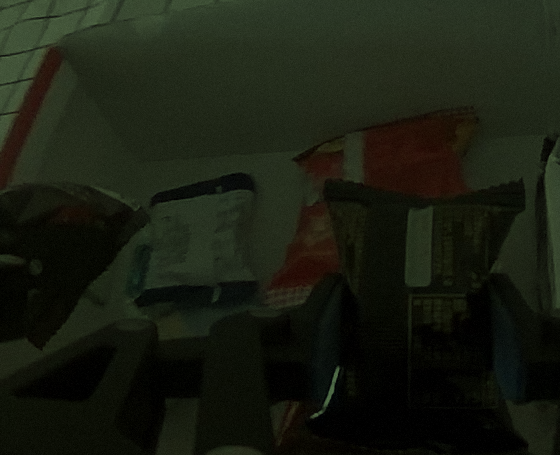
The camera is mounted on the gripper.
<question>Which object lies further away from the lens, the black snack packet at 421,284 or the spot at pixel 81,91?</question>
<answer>The spot at pixel 81,91</answer>
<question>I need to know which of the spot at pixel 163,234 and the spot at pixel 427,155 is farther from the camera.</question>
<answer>The spot at pixel 163,234</answer>
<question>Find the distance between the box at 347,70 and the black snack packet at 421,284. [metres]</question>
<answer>0.186 meters</answer>
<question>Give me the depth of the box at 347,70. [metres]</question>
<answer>0.284 meters</answer>
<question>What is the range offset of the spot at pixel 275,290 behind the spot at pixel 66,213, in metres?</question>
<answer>0.078 meters</answer>
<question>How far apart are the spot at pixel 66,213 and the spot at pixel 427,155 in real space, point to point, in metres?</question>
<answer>0.167 meters</answer>
